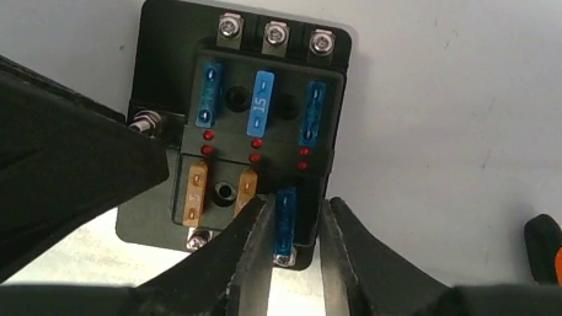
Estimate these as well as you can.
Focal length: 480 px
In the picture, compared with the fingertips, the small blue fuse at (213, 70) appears higher.
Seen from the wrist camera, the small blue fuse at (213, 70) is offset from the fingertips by 2.3 centimeters left.
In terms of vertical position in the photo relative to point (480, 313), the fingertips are further up.
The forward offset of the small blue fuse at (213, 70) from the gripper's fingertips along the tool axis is 3.2 centimeters.
